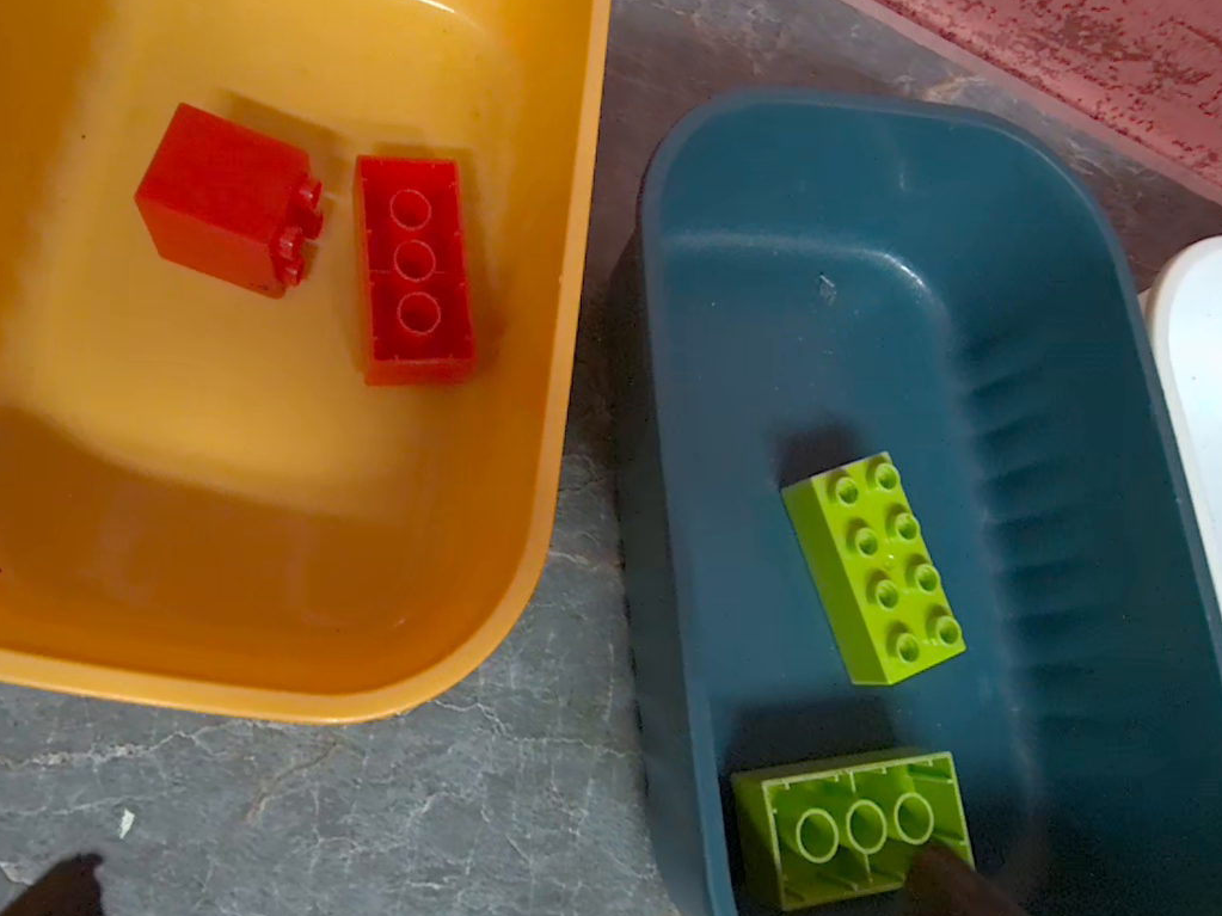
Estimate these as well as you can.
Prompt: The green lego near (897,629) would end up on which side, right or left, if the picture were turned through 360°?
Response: right

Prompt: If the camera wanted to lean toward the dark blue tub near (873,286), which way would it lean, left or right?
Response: right

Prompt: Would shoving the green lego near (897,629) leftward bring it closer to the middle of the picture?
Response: yes

